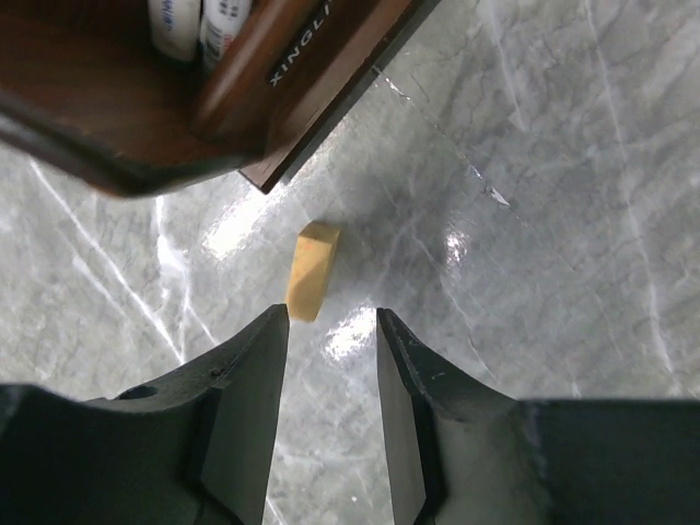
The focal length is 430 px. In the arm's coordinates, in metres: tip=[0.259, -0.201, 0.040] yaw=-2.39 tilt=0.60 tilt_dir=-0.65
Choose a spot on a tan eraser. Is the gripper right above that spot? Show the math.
Tan eraser: pixel (312, 270)
Spot straight below the gripper: (343, 287)
Error right in the image ≈ -0.008 m
Error up in the image ≈ 0.013 m
Image right, in the arm's axes = (cos(yaw), sin(yaw)) = (cos(-2.39), sin(-2.39)) = (-0.731, -0.683)
Image up, in the arm's axes = (-sin(yaw), cos(yaw)) = (0.683, -0.731)
Move = error right × image right + error up × image up = -0.008 × (-0.731, -0.683) + 0.013 × (0.683, -0.731) = (0.015, -0.004) m
New position = tip + move = (0.259, -0.201) + (0.015, -0.004) = (0.274, -0.205) m
Length of the move = √(0.015² + (-0.004)²) = 0.016 m
Lined up (within 0.02 m)? 0.016 < 0.02, so yes
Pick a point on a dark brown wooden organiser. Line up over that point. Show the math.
Dark brown wooden organiser: pixel (165, 109)
Spot straight below the gripper: (343, 287)
Error right in the image ≈ -0.035 m
Error up in the image ≈ 0.065 m
Image right, in the arm's axes = (cos(yaw), sin(yaw)) = (cos(-2.39), sin(-2.39)) = (-0.731, -0.683)
Image up, in the arm's axes = (-sin(yaw), cos(yaw)) = (0.683, -0.731)
Move = error right × image right + error up × image up = -0.035 × (-0.731, -0.683) + 0.065 × (0.683, -0.731) = (0.070, -0.024) m
New position = tip + move = (0.259, -0.201) + (0.070, -0.024) = (0.329, -0.225) m
Length of the move = √(0.070² + (-0.024)²) = 0.074 m
Lined up before the move (within 0.02 m)? 0.074 ≥ 0.02, so no
